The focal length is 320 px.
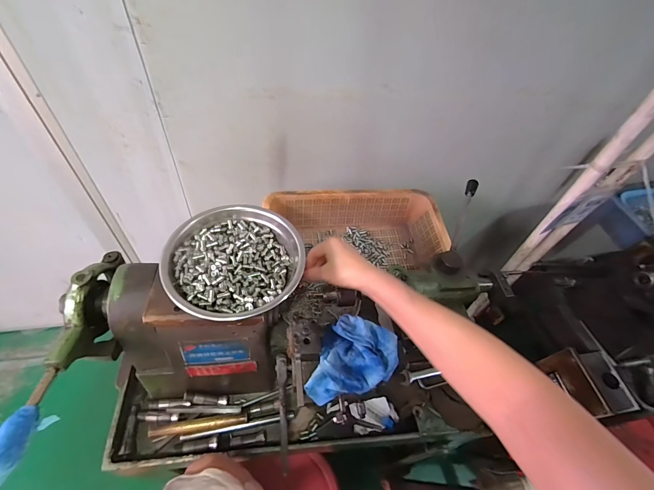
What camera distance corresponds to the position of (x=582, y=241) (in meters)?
1.09

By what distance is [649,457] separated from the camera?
0.87 meters

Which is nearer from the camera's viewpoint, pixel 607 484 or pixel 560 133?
pixel 607 484

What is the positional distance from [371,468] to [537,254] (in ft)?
2.89

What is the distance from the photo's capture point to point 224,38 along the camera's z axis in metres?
0.59

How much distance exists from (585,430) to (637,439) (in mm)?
955

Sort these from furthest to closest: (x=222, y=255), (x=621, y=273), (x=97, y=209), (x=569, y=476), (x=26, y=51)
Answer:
(x=97, y=209), (x=621, y=273), (x=26, y=51), (x=222, y=255), (x=569, y=476)

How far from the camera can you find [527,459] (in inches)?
11.02

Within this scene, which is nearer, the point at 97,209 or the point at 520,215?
the point at 97,209

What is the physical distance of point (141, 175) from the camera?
798 mm

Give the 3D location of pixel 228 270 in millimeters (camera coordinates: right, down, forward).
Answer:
(-124, 31, 399)

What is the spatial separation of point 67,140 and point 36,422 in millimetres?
601

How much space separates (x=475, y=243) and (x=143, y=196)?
3.916 ft

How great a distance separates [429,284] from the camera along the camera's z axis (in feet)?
1.69

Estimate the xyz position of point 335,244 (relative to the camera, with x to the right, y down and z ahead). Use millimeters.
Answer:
(11, -2, 453)

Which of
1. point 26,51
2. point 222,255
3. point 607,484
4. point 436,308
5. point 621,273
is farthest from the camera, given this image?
point 621,273

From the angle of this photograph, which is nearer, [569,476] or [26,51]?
[569,476]

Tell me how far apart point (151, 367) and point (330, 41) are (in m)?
0.69

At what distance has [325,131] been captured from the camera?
786 millimetres

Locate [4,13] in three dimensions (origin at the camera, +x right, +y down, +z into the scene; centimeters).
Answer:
(-53.5, -38.6, 50.0)

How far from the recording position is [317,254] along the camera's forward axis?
1.571ft

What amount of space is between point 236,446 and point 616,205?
1116mm

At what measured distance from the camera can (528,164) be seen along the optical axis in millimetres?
1075
